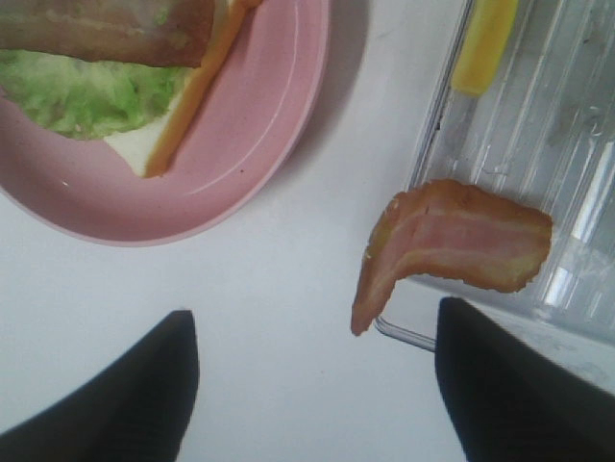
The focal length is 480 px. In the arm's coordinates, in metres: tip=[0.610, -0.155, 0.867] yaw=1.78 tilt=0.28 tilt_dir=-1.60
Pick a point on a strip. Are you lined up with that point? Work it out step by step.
Strip: pixel (452, 230)
Spot straight below the gripper: (370, 205)
Offset right in the picture ≈ 0.038 m
Offset up in the picture ≈ -0.001 m
Picture right, in the arm's axes = (cos(yaw), sin(yaw)) = (cos(1.78), sin(1.78)) = (-0.208, 0.978)
Picture up, in the arm's axes = (-sin(yaw), cos(yaw)) = (-0.978, -0.208)
Move = offset right × picture right + offset up × picture up = 0.038 × (-0.208, 0.978) + (-0.001) × (-0.978, -0.208) = (-0.007, 0.037) m
New position = tip + move = (0.610, -0.155) + (-0.007, 0.037) = (0.603, -0.118) m
Length of the move = √((-0.007)² + 0.037²) = 0.038 m
Lined up (within 0.02 m)? 0.038 ≥ 0.02, so no
